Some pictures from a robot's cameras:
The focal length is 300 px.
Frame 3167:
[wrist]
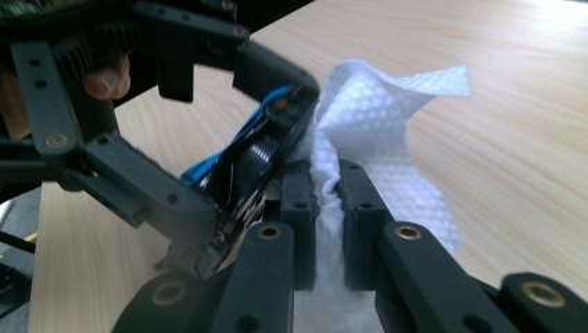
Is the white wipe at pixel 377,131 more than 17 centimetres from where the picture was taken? No.
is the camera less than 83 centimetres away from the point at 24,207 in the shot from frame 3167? No.
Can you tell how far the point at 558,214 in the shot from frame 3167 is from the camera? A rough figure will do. ~19 centimetres.
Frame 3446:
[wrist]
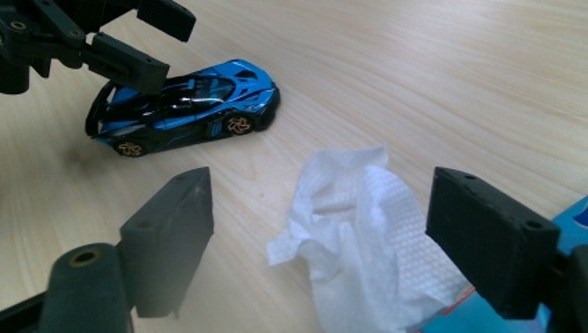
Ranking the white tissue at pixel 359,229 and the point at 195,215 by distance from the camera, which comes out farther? The white tissue at pixel 359,229.
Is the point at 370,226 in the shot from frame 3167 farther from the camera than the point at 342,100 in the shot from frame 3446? No.
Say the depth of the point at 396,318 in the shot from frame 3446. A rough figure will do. ~11 centimetres.
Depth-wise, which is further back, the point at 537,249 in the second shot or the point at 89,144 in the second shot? The point at 89,144 in the second shot.
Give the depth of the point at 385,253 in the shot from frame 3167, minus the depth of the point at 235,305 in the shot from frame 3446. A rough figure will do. -10 centimetres.
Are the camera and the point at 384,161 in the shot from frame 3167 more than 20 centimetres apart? No.
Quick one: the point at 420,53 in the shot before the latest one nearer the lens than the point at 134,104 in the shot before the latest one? Yes.
